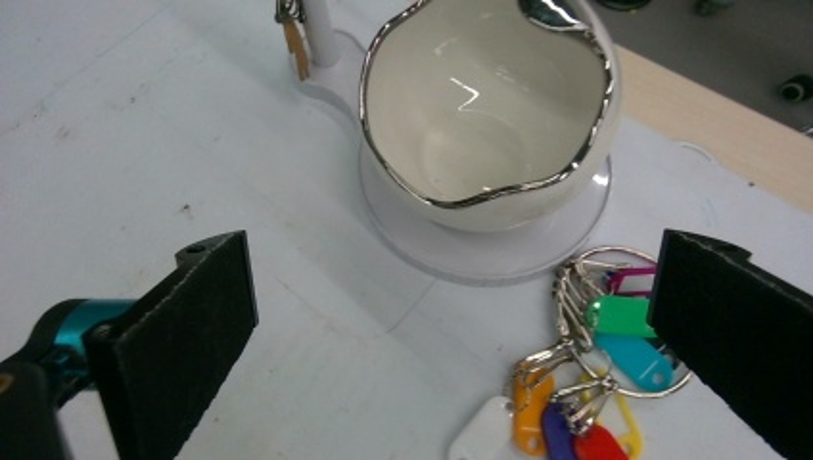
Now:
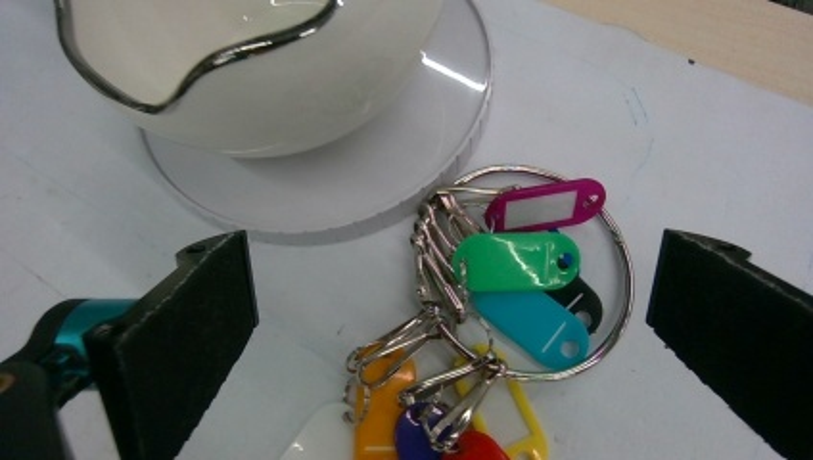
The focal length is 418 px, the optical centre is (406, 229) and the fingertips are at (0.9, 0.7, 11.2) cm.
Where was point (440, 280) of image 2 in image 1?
[575, 322]
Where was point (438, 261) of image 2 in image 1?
[572, 308]
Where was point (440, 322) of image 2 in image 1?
[573, 350]
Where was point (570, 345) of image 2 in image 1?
[659, 376]
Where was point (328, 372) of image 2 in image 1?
[492, 375]
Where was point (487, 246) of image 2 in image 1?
[611, 302]
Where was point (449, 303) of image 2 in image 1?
[580, 338]
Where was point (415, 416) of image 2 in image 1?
[557, 410]
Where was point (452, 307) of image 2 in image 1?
[582, 341]
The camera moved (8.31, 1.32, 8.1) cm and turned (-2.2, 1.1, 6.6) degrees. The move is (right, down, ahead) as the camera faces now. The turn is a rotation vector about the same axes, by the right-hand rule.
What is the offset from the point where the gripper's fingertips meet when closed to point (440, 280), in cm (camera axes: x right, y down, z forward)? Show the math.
Same point in image 1: (575, 322)
Lens distortion: small
With the camera's turn undone = (575, 322) rotated by (2.2, -1.1, -6.6) degrees = (573, 285)
Shift in x = 573 - 440 = 133 px
Pixels from centre = 573 - 406 = 167 px
Depth = (focal length · move right - pixels from centre · move ahead) / shift = (418 · 8.31 - 167 · 8.1) / 133 = (3473.58 - 1352.7) / 133 = 2120.88 / 133 = 15.9 cm
Right of the camera = (x - centre x) · depth / focal length = (440 - 406) · 15.9 / 418 = 1.3 cm
Down from the camera = (y - centre y) · depth / focal length = (280 - 229) · 15.9 / 418 = 1.9 cm
From the fingertips = (right, down, depth) - fingertips = (1.3, 1.9, 15.9) - (0.9, 0.7, 11.2) = (0.4, 1.2, 4.7) cm
Between the fingers? no
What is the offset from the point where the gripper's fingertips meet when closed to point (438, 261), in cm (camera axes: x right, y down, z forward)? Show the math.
Same point in image 1: (572, 308)
Lens distortion: small
With the camera's turn undone = (572, 308) rotated by (2.2, -1.1, -6.6) degrees = (569, 272)
Shift in x = 569 - 438 = 131 px
Pixels from centre = 569 - 406 = 163 px
Depth = (focal length · move right - pixels from centre · move ahead) / shift = (418 · 8.31 - 163 · 8.1) / 131 = (3473.58 - 1320.3) / 131 = 2153.28 / 131 = 16.4 cm
Right of the camera = (x - centre x) · depth / focal length = (438 - 406) · 16.4 / 418 = 1.3 cm
Down from the camera = (y - centre y) · depth / focal length = (261 - 229) · 16.4 / 418 = 1.3 cm
From the fingertips = (right, down, depth) - fingertips = (1.3, 1.3, 16.4) - (0.9, 0.7, 11.2) = (0.4, 0.6, 5.2) cm
Between the fingers? no
